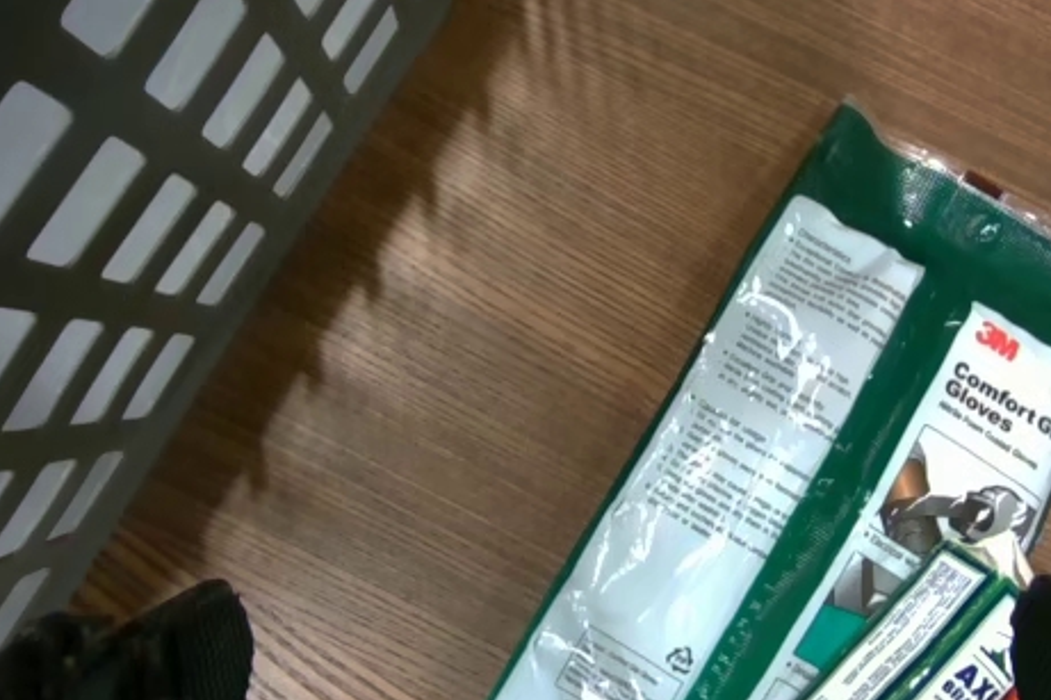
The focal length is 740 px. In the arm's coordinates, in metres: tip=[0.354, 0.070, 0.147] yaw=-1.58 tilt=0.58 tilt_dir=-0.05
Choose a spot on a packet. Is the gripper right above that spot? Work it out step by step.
Packet: at (691, 589)
Spot straight below the gripper: (619, 521)
Offset right in the image ≈ 0.023 m
Offset up in the image ≈ -0.021 m
Image right, in the arm's axes = (cos(yaw), sin(yaw)) = (cos(-1.58), sin(-1.58)) = (-0.009, -1.000)
Image up, in the arm's axes = (-sin(yaw), cos(yaw)) = (1.000, -0.009)
Move = offset right × image right + offset up × image up = 0.023 × (-0.009, -1.000) + (-0.021) × (1.000, -0.009) = (-0.021, -0.023) m
New position = tip + move = (0.354, 0.070) + (-0.021, -0.023) = (0.333, 0.047) m
Length of the move = √((-0.021)² + (-0.023)²) = 0.031 m
Lined up (within 0.02 m)? 0.031 ≥ 0.02, so no
